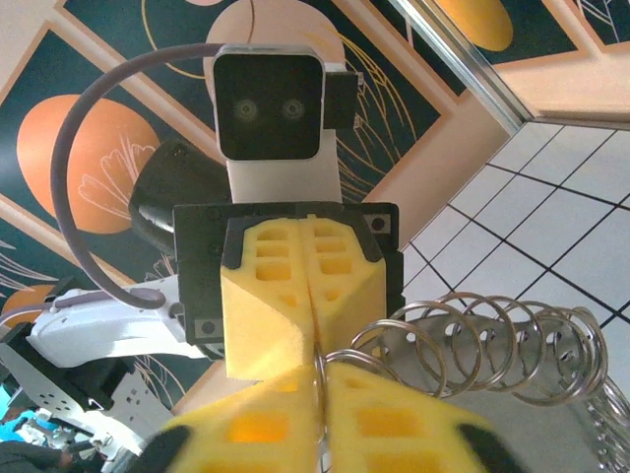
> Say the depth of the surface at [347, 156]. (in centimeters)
The depth is 75.9 centimeters.
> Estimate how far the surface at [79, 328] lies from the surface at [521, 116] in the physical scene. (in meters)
Close to 0.776 meters.
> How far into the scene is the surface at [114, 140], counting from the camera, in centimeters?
The surface at [114, 140] sits about 71.2 centimeters away.
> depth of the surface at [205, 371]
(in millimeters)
I'd say 897 millimeters.
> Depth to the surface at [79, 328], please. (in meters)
Approximately 0.344 meters.
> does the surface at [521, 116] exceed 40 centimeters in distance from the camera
yep
